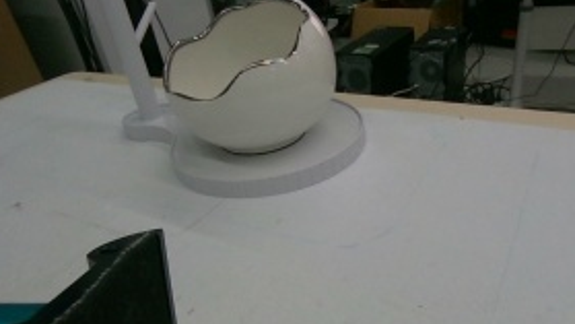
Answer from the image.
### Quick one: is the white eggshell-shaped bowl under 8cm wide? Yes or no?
no

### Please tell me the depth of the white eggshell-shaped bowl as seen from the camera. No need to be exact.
29cm

